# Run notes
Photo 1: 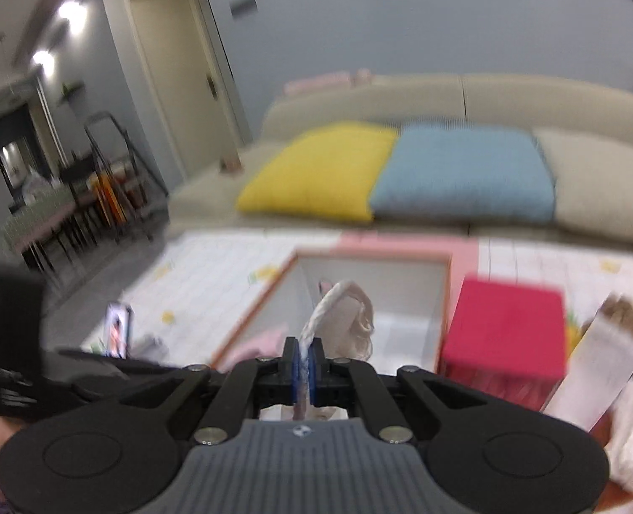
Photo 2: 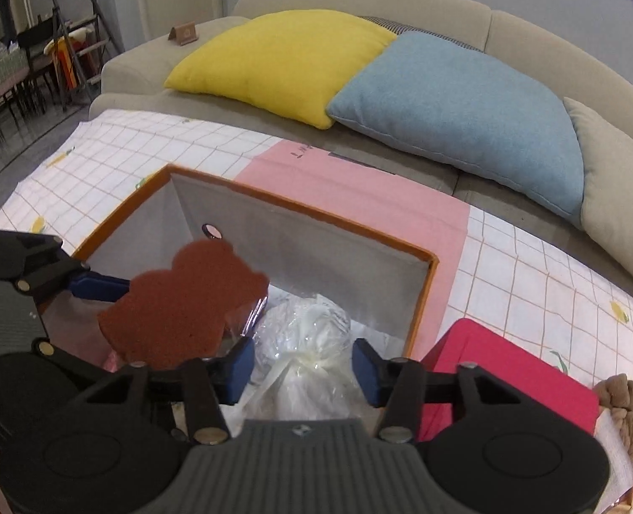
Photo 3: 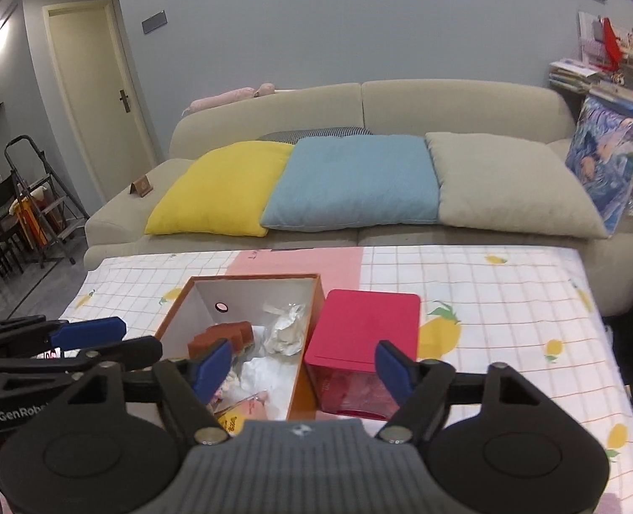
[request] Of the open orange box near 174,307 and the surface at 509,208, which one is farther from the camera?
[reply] the surface at 509,208
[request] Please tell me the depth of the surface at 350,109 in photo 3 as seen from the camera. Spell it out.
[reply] one hundred twenty-two centimetres
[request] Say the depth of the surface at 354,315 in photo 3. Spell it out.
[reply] thirty-seven centimetres
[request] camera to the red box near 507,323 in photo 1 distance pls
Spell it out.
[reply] twenty-five centimetres
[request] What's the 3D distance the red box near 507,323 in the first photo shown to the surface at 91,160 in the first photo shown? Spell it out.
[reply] two hundred ninety-two centimetres
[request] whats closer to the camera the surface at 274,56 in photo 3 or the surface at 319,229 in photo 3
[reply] the surface at 319,229 in photo 3
